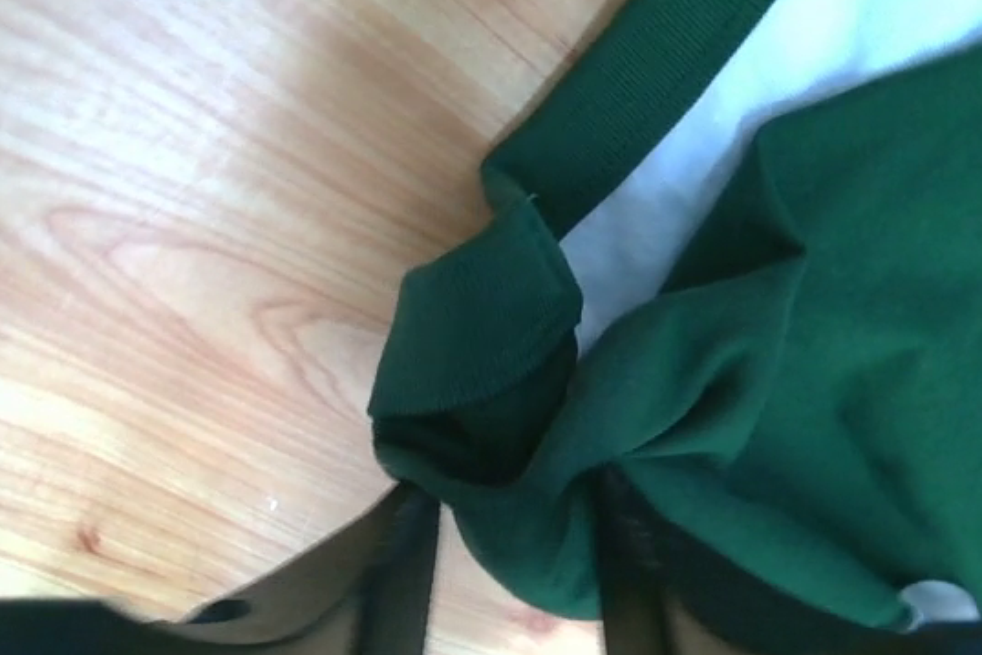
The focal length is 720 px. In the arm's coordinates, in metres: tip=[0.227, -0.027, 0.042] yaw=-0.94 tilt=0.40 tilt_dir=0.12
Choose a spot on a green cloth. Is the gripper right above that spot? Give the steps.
Green cloth: at (847, 396)
Where the gripper would land: (515, 482)
Gap right in the image: about 0.095 m
Gap up in the image: about -0.004 m
Image right, in the arm's axes = (cos(yaw), sin(yaw)) = (cos(-0.94), sin(-0.94)) = (0.590, -0.808)
Image up, in the arm's axes = (-sin(yaw), cos(yaw)) = (0.808, 0.590)
Move = gap right * image right + gap up * image up = 0.095 * (0.590, -0.808) + (-0.004) * (0.808, 0.590) = (0.053, -0.079) m
New position = tip + move = (0.227, -0.027) + (0.053, -0.079) = (0.280, -0.106) m
Length of the move = sqrt(0.053^2 + (-0.079)^2) = 0.095 m
Lined up (within 0.02 m)? 0.095 >= 0.02, so no
